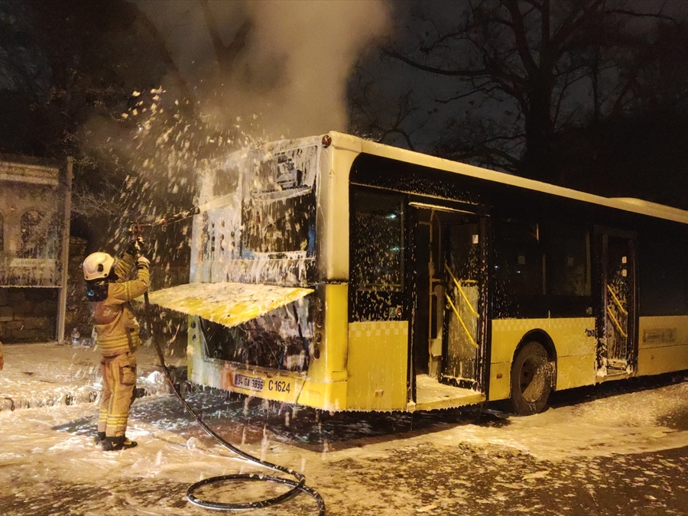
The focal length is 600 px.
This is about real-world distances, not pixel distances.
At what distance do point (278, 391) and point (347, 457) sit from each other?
92 cm

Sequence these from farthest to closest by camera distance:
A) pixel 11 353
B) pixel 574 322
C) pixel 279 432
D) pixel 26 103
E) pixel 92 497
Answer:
pixel 26 103
pixel 11 353
pixel 574 322
pixel 279 432
pixel 92 497

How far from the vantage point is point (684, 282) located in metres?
10.7

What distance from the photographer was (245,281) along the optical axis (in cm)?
650

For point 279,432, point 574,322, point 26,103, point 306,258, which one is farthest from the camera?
point 26,103

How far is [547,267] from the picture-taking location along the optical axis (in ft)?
26.3

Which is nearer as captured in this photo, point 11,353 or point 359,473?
point 359,473

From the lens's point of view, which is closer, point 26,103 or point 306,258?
point 306,258

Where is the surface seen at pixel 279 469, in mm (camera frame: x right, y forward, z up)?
(-552, 5219, -1821)

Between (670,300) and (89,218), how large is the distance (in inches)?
475

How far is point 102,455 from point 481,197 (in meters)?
4.83

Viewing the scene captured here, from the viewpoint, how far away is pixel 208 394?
8.93m

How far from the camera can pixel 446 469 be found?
5487 millimetres

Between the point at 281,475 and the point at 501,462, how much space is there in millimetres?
2139

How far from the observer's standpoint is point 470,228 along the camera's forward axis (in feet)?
24.2

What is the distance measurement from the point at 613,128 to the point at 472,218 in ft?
56.4

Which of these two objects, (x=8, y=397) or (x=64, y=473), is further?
(x=8, y=397)

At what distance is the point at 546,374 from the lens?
797 centimetres

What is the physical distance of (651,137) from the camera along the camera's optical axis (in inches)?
834

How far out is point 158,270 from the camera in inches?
563

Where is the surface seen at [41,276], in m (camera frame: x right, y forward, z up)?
(-5.55, 11.39, -0.34)

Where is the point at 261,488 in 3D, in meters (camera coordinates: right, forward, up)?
(-0.66, 4.84, -1.83)

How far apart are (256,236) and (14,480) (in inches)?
119
